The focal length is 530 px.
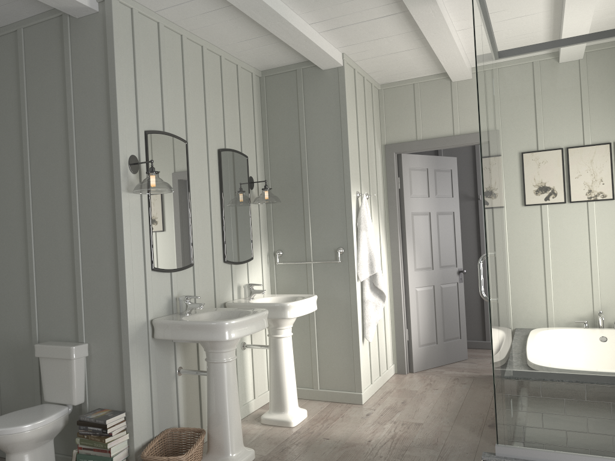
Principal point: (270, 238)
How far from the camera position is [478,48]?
2029 mm

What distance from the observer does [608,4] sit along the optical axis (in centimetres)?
184

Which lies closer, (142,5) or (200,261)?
(142,5)

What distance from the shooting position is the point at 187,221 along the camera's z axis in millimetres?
3483

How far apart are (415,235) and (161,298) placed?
2.85m

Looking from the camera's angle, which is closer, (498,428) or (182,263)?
(498,428)

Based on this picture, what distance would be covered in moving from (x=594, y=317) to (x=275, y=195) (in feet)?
9.62

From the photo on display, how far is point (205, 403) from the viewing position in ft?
11.7

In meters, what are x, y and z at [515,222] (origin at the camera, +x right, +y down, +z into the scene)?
(0.91, -0.06, 1.98)

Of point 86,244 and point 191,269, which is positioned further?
point 191,269

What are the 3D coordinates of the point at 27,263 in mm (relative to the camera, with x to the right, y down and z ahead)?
(-1526, 157, 3341)

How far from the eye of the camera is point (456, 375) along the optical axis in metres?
4.90

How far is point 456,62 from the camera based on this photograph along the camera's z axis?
14.0 ft

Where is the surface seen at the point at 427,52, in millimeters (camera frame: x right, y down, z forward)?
(1270, -1506, 4288)

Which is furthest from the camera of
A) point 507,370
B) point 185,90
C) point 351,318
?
point 351,318

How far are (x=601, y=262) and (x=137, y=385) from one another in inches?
92.4

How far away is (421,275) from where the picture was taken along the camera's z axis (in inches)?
203

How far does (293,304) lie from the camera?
11.9 ft

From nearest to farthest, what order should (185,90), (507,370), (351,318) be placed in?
1. (507,370)
2. (185,90)
3. (351,318)

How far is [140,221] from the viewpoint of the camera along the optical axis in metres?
3.11

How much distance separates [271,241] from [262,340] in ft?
2.73

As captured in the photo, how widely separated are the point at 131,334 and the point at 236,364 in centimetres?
120

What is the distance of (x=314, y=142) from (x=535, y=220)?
2.57m
